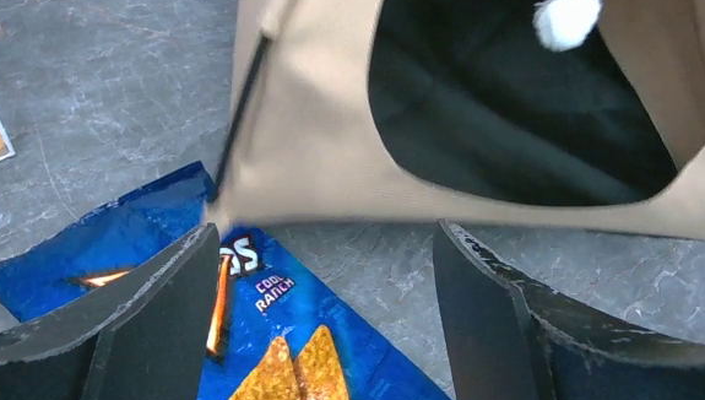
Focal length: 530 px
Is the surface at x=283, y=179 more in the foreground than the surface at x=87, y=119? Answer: Yes
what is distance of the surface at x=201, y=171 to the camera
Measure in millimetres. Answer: Its depth is about 446 millimetres.
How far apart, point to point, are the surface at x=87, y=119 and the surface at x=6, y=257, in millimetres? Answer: Straight line: 147 millimetres.
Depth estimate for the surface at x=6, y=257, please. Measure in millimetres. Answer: Close to 380 millimetres.
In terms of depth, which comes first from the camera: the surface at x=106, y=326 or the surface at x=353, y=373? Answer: Should be the surface at x=106, y=326.
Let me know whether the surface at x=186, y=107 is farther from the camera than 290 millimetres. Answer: Yes
